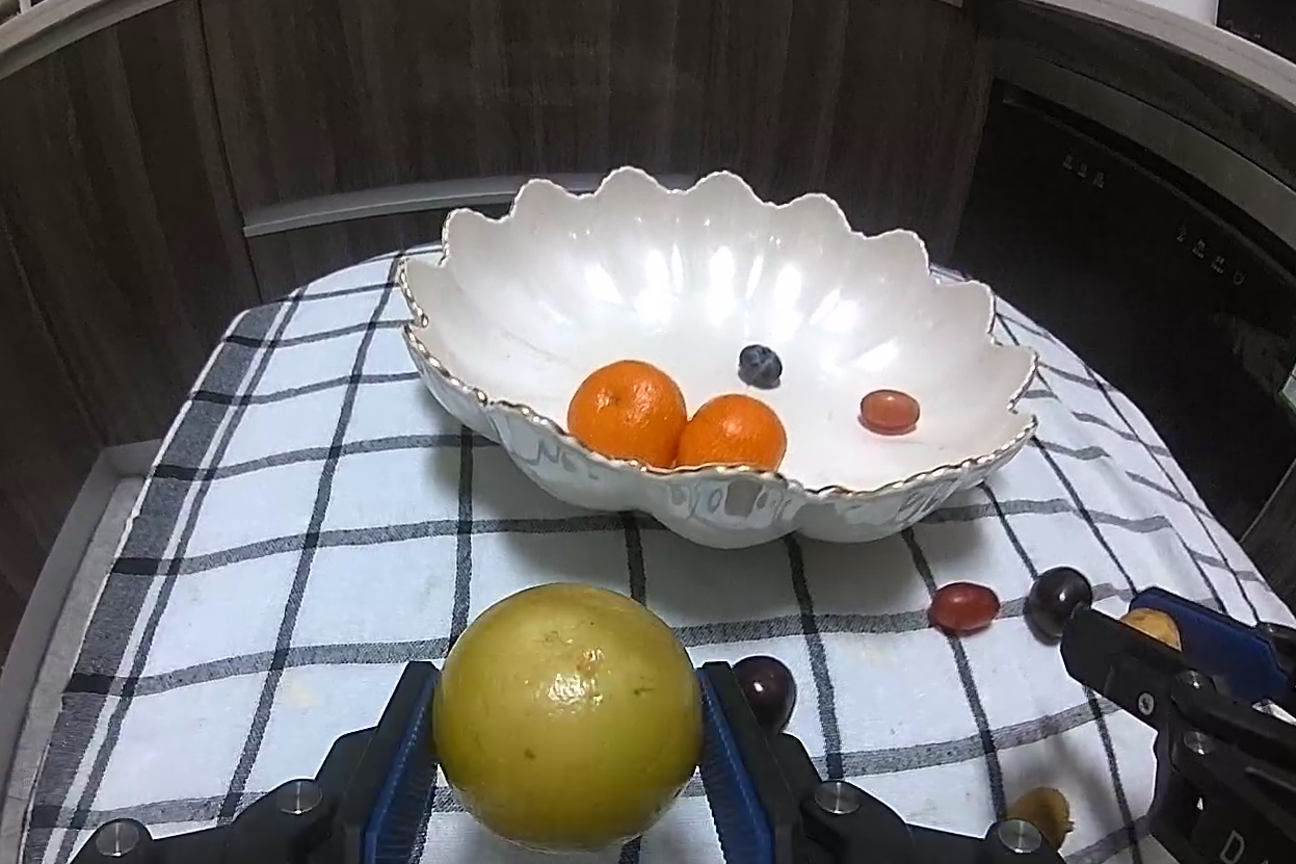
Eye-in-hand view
Jaw opening for the yellow-green fruit at (564, 700)? I need it in centimetres. Roughly is fine.
4
From the white scalloped bowl at (535, 296), how far is the yellow-green fruit at (564, 700)? I need it in centimetres. Roughly is fine.
28
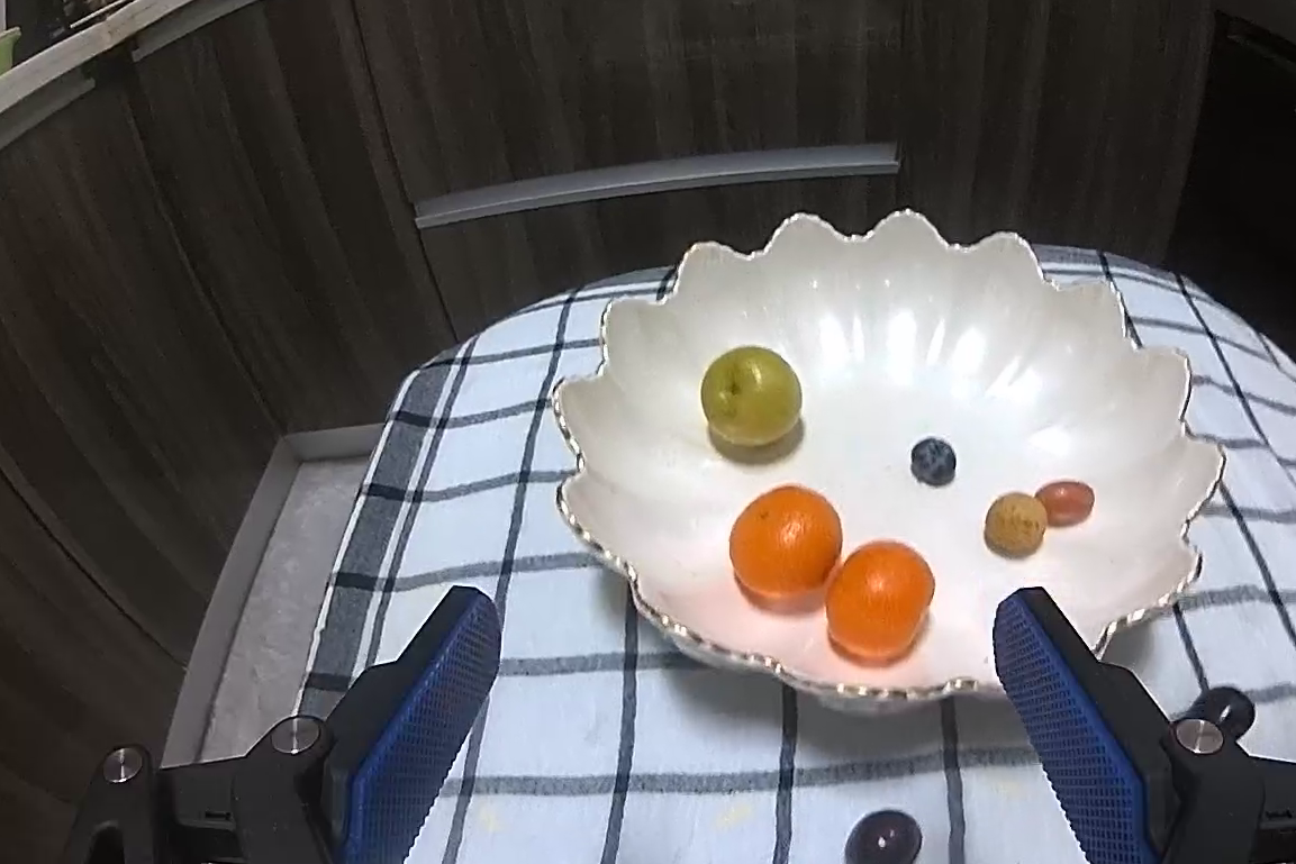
Jaw opening for the yellow-green round fruit at (751, 396)? I need it in centimetres. Roughly is fine.
5
From the yellow-green round fruit at (751, 396), how far is the white scalloped bowl at (907, 335)? I need it in centimetres. Roughly is fine.
12
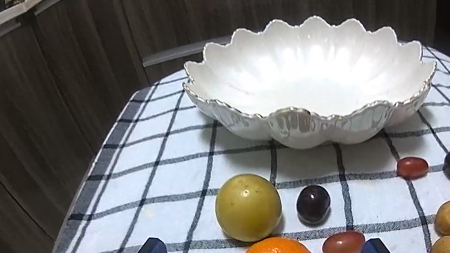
Jaw opening for the green-yellow round fruit at (247, 206)? I need it in centimetres. Roughly is fine.
5
From the white scalloped bowl at (313, 82), how far is the green-yellow round fruit at (247, 206)? I need it in centimetres. Roughly is fine.
24
